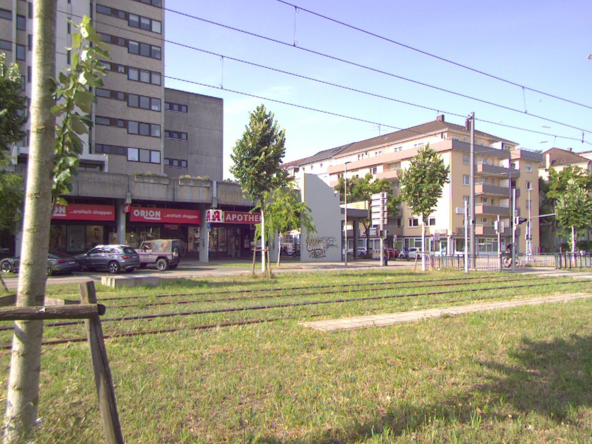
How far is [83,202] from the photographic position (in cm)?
3126

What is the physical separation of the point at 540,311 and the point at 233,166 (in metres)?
12.7

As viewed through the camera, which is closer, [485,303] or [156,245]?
[485,303]

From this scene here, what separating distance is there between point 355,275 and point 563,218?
24.5m

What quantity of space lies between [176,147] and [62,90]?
2221 inches

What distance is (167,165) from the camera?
5520cm

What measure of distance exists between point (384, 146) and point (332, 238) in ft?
104

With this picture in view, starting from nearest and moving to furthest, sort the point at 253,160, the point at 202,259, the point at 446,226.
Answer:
the point at 253,160 → the point at 202,259 → the point at 446,226

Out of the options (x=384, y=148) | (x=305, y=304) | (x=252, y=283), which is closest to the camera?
(x=305, y=304)

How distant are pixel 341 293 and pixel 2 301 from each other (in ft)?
27.1

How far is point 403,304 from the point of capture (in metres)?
9.74

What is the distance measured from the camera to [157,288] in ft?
40.5

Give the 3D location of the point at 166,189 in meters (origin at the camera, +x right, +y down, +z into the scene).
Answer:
(-10.27, -2.48, 33.67)

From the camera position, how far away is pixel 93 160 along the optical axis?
125 ft

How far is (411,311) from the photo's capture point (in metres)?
8.73

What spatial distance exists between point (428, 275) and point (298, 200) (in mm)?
16599

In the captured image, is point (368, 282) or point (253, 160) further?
point (253, 160)

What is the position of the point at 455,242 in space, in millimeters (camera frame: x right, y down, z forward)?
(22725, 2887, 65668)

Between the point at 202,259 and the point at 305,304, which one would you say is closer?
the point at 305,304

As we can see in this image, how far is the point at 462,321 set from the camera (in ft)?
25.8

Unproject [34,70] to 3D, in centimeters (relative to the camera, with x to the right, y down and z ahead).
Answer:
(-131, -74, 210)

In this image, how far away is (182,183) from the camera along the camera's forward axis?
113 ft

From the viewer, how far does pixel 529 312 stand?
8733 millimetres
